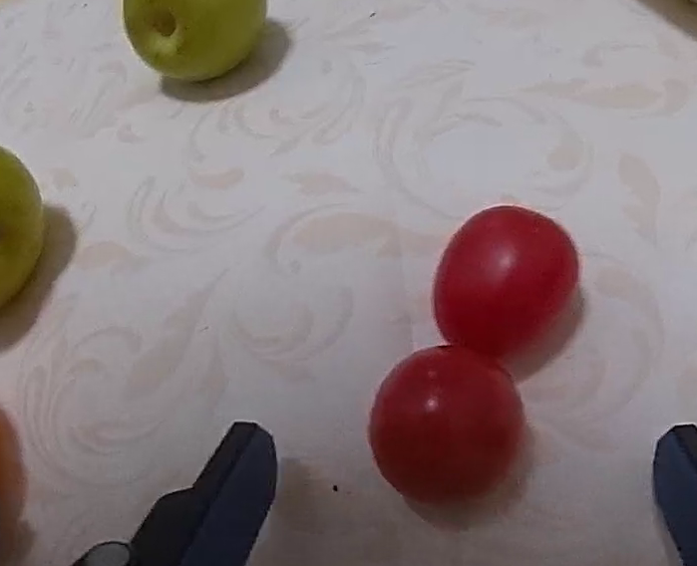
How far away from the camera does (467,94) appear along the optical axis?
0.181 meters

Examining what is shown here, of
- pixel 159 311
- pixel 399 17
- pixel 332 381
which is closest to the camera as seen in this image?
pixel 332 381

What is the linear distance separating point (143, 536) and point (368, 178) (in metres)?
0.116

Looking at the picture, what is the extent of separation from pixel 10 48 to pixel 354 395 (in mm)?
278

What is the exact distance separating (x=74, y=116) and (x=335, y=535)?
190mm

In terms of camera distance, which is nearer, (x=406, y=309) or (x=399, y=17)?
(x=406, y=309)

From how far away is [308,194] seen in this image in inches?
6.79

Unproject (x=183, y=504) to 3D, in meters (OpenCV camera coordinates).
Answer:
(-0.027, 0.035, 0.091)

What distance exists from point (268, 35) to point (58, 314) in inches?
5.00

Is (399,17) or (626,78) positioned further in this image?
(399,17)

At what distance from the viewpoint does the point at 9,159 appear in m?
0.164

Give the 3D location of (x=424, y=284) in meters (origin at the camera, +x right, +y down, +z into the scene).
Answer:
(0.019, 0.000, 0.149)

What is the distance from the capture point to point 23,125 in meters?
0.231

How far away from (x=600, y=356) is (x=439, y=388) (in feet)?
0.156

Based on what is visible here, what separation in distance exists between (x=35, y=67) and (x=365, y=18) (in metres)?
0.165

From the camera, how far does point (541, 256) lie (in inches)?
4.72

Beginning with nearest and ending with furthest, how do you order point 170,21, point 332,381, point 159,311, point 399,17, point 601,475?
point 601,475, point 332,381, point 159,311, point 170,21, point 399,17

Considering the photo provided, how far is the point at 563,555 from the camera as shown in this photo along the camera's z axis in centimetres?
10.9

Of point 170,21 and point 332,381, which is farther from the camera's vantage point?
point 170,21

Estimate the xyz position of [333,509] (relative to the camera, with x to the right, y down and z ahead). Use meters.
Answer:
(-0.004, 0.048, 0.126)

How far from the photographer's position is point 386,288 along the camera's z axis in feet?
0.497

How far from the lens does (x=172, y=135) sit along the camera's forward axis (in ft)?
0.658

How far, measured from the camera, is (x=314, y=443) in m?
0.135
